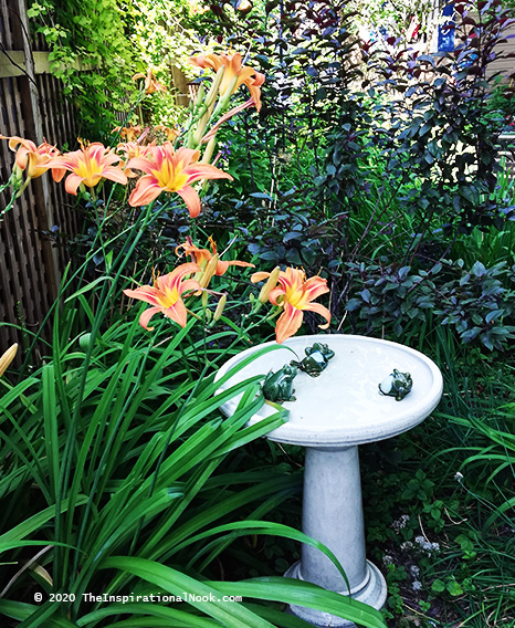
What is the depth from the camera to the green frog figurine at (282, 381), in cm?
160.4
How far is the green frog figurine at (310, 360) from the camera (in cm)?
177.5
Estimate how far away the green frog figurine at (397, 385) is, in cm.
161.5
